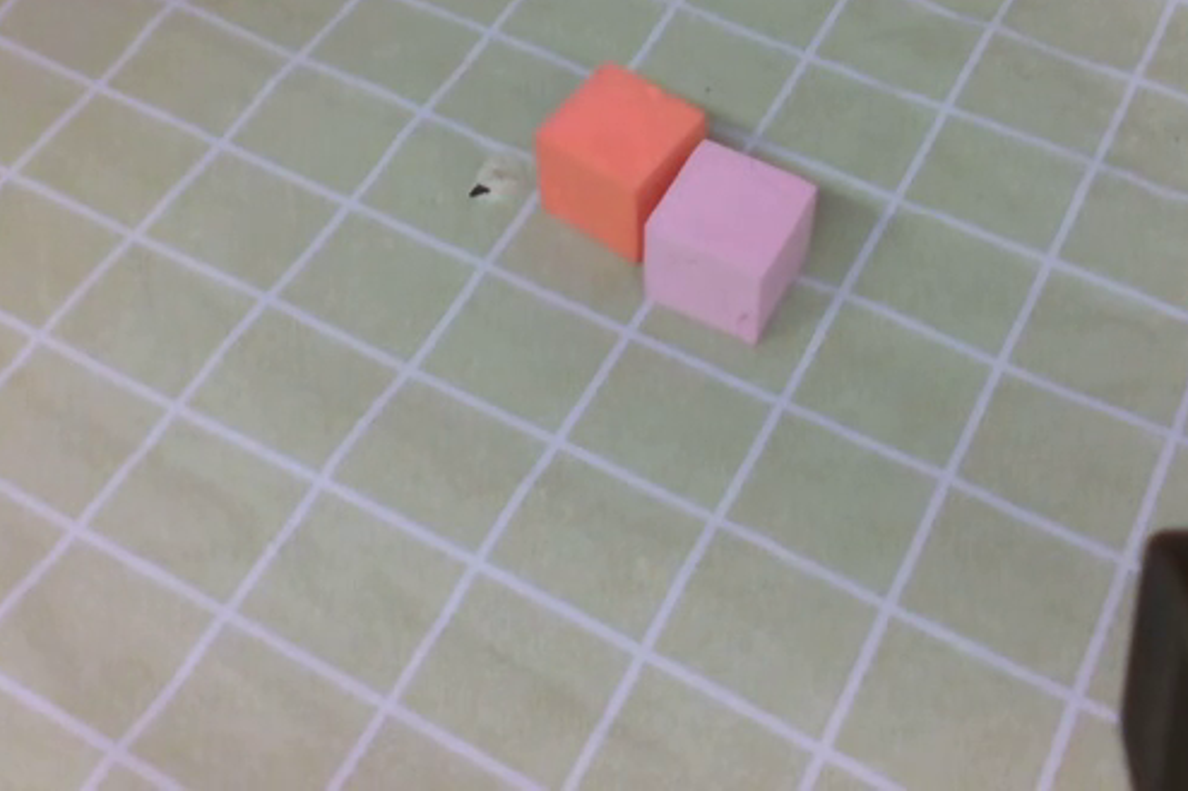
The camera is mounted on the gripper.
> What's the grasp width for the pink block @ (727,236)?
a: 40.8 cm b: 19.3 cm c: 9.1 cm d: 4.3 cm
d: 4.3 cm
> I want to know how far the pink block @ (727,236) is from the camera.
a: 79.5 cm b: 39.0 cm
b: 39.0 cm
